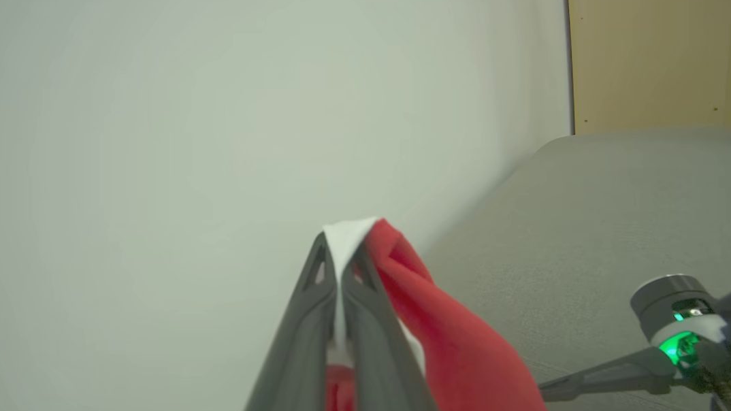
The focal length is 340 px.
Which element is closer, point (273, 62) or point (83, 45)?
point (83, 45)

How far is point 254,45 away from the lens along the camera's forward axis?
484 millimetres

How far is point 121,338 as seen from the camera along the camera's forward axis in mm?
386

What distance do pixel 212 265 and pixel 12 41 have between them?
0.339m

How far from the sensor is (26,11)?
0.300 metres

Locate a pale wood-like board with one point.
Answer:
[670,41]

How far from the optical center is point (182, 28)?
16.18 inches

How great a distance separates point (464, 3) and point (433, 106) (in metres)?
0.347

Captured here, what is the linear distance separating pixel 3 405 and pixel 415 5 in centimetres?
94.2

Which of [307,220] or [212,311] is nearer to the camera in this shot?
[212,311]

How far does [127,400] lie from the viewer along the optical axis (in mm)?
393

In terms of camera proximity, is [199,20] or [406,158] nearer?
[199,20]

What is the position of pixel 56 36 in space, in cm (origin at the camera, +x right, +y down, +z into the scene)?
(-33.8, -18.6, 32.0)

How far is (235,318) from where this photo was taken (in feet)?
1.620

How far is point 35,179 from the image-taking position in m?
0.319

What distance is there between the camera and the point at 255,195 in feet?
1.654

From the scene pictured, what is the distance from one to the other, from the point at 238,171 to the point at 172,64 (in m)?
0.165

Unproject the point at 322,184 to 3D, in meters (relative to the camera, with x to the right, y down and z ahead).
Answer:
(-0.079, -0.036, 0.595)
